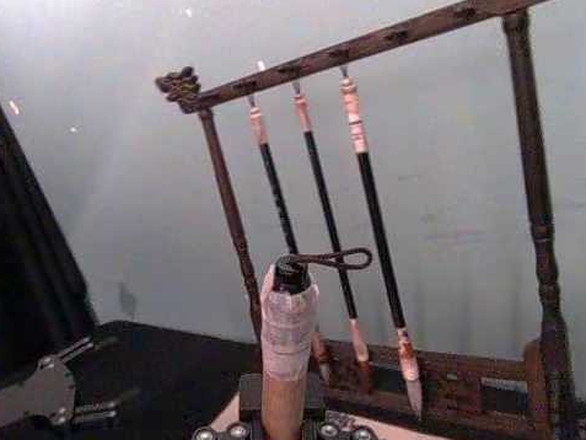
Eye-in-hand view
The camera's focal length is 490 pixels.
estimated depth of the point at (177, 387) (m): 0.634
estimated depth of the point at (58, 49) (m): 0.731
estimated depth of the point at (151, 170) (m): 0.705
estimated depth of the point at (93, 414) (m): 0.404
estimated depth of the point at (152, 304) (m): 0.846
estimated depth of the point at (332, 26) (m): 0.456
